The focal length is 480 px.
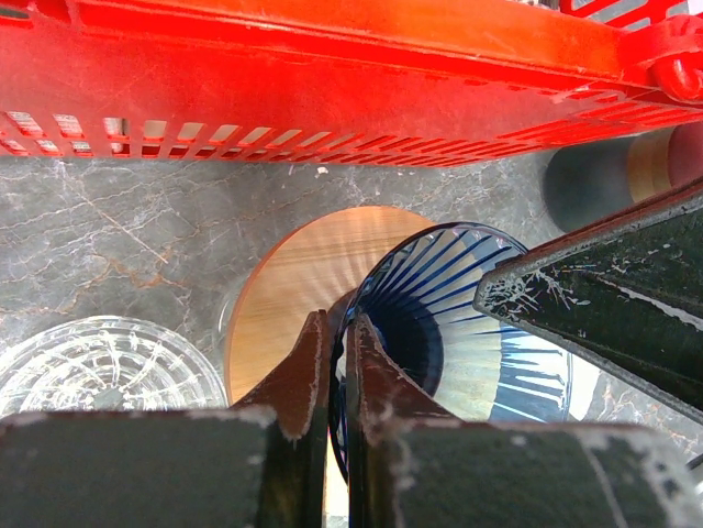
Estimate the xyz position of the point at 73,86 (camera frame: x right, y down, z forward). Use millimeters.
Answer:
(-85, -54, 143)

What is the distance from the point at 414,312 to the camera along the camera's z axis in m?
0.193

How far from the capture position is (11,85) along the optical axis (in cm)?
13.8

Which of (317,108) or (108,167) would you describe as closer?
(317,108)

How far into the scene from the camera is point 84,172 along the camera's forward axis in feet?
0.887

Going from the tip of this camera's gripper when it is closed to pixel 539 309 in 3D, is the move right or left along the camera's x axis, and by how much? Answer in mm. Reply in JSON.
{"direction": "right", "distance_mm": 64}

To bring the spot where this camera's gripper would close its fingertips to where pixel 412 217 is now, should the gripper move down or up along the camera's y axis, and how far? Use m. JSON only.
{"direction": "up", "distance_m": 0.038}

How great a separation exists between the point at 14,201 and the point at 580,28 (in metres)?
0.279

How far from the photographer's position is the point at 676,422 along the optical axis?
1.651ft

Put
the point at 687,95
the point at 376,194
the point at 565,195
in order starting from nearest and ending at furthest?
1. the point at 687,95
2. the point at 376,194
3. the point at 565,195

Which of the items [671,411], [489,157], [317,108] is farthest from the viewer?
[671,411]

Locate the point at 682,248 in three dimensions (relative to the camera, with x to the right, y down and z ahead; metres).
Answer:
(0.088, -0.004, 0.126)

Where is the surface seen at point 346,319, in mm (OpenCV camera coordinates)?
(-1, 16, 133)

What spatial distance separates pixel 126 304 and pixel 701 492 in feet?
1.985

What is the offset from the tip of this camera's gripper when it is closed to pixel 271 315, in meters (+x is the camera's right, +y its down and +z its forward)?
(-0.025, -0.001, 0.018)

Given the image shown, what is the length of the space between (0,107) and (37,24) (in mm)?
77

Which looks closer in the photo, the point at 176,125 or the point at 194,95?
the point at 194,95

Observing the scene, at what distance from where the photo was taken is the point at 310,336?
0.390 feet

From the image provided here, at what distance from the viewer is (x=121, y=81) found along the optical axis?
141 mm

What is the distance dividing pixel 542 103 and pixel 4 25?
0.568ft

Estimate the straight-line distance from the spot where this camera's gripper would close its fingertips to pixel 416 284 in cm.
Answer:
4.2

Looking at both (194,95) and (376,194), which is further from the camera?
(376,194)

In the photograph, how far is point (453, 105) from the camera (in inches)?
7.16

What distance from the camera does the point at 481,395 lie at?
0.628ft

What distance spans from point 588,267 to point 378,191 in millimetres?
227

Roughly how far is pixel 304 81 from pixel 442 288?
0.089 m

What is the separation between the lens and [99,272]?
0.271 metres
